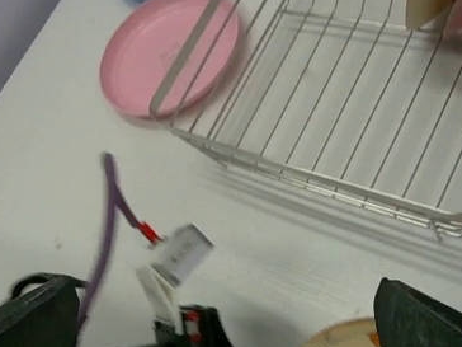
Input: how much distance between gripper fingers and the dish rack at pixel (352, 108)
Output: 410 millimetres
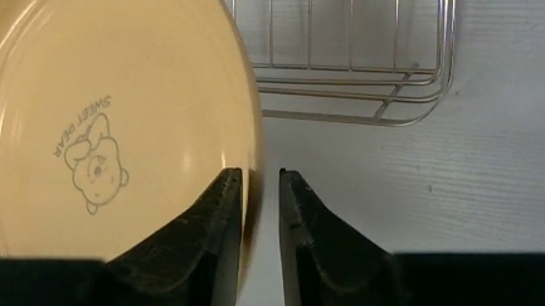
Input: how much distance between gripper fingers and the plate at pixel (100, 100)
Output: 95 millimetres
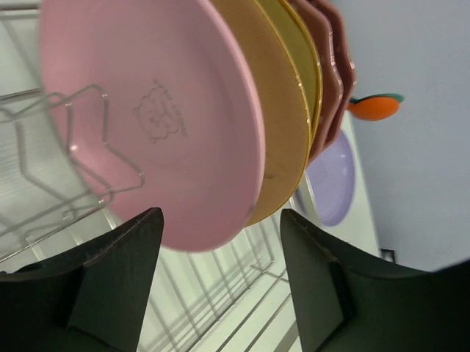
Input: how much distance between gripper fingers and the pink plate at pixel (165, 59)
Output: 85 millimetres
